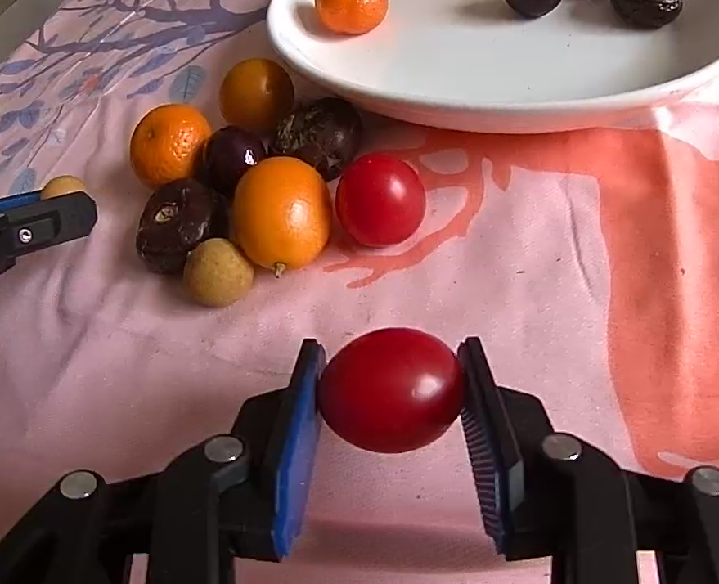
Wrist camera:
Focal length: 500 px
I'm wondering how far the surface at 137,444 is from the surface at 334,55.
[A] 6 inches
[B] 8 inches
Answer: B
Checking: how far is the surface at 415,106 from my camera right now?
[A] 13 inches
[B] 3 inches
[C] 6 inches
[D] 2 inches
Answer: C
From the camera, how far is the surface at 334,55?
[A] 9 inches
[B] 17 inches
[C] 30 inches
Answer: A
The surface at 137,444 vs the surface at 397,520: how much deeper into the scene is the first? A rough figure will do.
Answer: 1 inch
